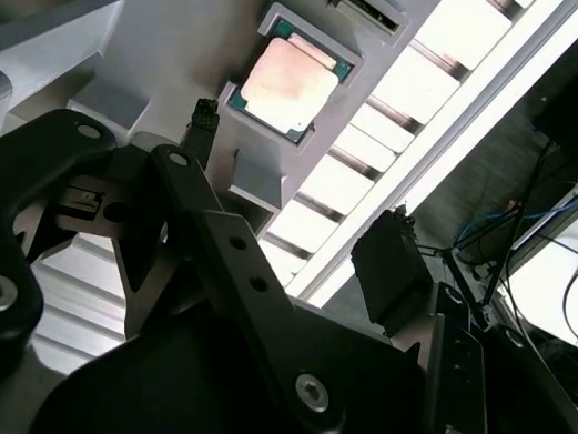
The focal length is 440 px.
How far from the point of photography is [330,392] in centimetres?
6.6

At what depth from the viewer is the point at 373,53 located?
0.793 feet

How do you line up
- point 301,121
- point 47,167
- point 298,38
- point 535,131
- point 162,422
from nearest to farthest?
point 162,422
point 47,167
point 298,38
point 301,121
point 535,131

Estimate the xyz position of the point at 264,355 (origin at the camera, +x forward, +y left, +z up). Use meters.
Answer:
(0.066, 0.004, -0.021)

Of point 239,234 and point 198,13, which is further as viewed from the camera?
point 198,13

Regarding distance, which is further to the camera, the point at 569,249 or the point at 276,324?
the point at 569,249

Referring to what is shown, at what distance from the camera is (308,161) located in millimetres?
279

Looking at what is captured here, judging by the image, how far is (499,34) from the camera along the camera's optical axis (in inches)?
9.71

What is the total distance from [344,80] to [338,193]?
0.086 metres

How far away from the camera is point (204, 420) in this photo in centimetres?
6.0

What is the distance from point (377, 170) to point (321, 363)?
234 mm

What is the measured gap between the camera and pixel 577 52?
1081 millimetres

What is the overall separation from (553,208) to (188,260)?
114.4 cm

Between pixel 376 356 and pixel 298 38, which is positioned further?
pixel 298 38

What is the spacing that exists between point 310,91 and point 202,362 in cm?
19.4

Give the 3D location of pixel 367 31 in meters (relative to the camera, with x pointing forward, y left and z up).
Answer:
(0.235, -0.042, 0.099)

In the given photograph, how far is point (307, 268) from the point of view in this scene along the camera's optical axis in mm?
336

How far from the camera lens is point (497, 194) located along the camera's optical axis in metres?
1.310

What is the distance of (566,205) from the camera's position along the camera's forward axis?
1034 millimetres

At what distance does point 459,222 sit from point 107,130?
138.2 cm

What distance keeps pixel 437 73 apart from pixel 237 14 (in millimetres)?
119

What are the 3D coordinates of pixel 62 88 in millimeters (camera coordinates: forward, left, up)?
(248, 133, 75)

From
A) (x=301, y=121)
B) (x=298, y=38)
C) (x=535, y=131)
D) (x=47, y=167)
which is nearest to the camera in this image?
(x=47, y=167)
